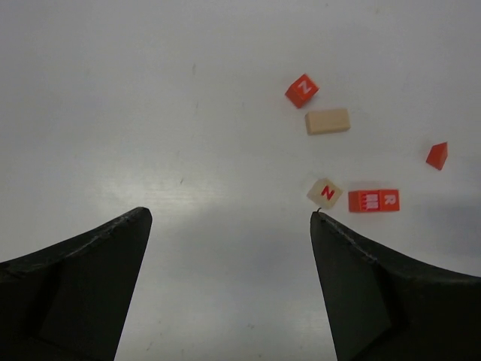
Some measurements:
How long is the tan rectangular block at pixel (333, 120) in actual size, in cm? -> around 6.1 cm
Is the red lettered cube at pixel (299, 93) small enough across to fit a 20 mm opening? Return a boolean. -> false
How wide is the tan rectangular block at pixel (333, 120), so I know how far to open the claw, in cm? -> around 3.0 cm
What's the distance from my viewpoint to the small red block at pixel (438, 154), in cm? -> around 42.0 cm
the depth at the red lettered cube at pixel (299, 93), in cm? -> around 39.2 cm
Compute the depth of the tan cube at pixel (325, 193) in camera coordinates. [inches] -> around 15.1 in
